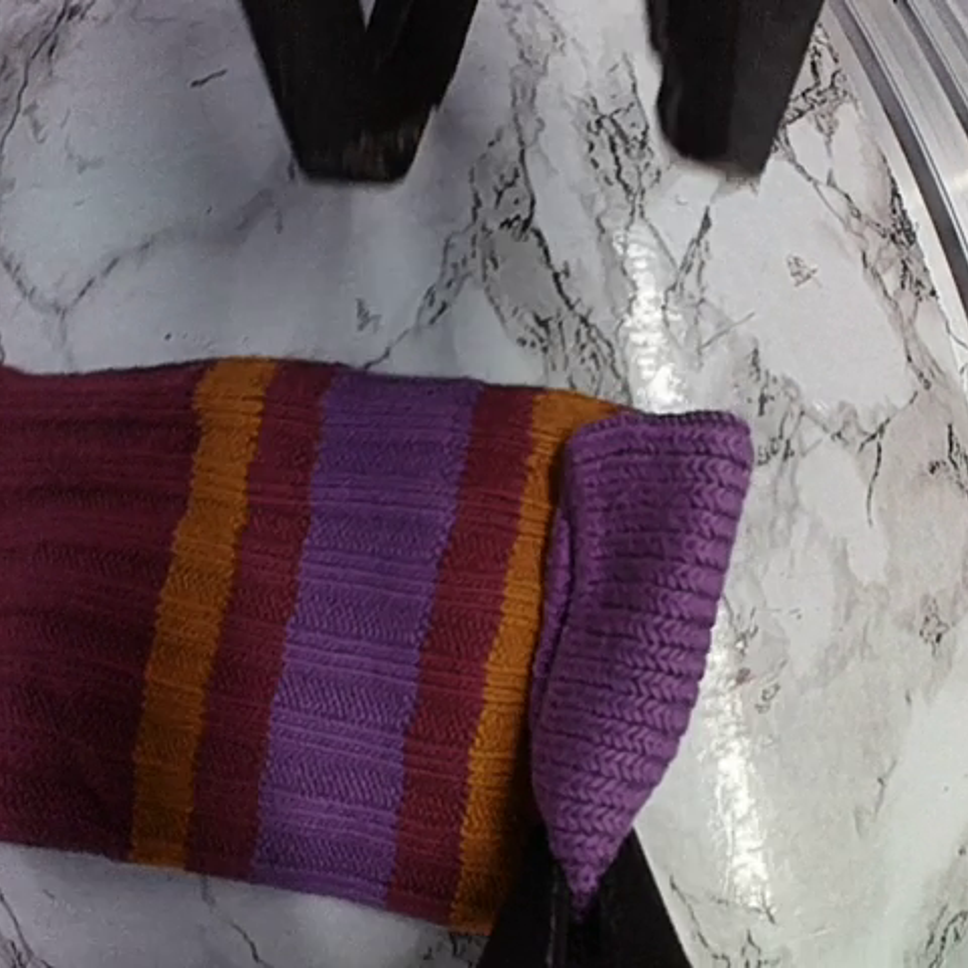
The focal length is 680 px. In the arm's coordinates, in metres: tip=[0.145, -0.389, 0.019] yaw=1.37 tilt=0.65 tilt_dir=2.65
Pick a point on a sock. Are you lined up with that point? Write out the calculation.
Sock: at (253, 610)
Going straight down, the gripper lands at: (572, 834)
Offset right in the picture ~ -0.049 m
Offset up in the picture ~ 0.036 m
Picture right, in the arm's axes = (cos(yaw), sin(yaw)) = (cos(1.37), sin(1.37)) = (0.199, 0.980)
Picture up, in the arm's axes = (-sin(yaw), cos(yaw)) = (-0.980, 0.199)
Move = offset right * picture right + offset up * picture up = -0.049 * (0.199, 0.980) + 0.036 * (-0.980, 0.199) = (-0.045, -0.041) m
Target = tip + move = (0.145, -0.389) + (-0.045, -0.041) = (0.100, -0.430) m
Length of the move = sqrt((-0.045)**2 + (-0.041)**2) = 0.061 m
Lined up (within 0.02 m)? 0.061 >= 0.02, so no
